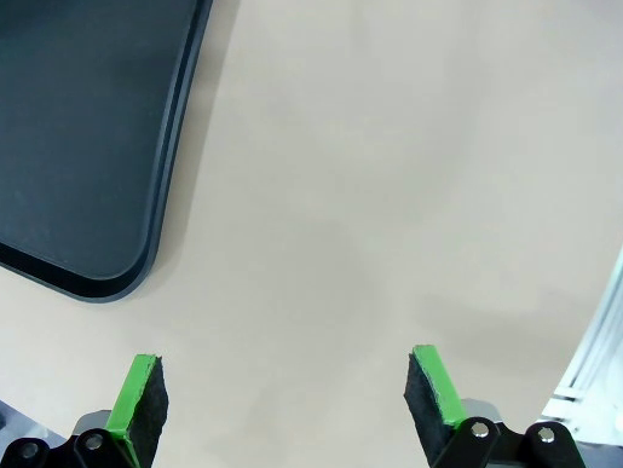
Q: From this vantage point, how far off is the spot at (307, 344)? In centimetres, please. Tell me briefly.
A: About 28.9 centimeters.
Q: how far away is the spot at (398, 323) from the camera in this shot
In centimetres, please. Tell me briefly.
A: 28.0 centimeters.
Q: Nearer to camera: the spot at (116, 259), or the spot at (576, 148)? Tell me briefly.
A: The closer one is the spot at (576, 148).
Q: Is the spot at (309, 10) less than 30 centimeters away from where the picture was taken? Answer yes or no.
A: yes
